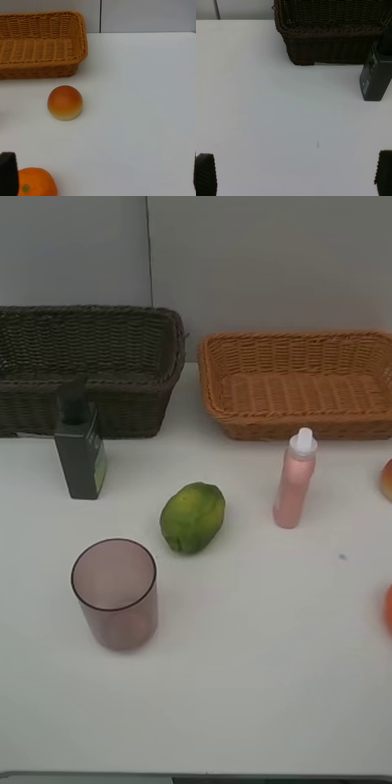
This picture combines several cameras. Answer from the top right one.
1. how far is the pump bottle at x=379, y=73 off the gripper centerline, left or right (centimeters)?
right: 15.0 cm
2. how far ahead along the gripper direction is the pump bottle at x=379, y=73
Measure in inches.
11.8 in
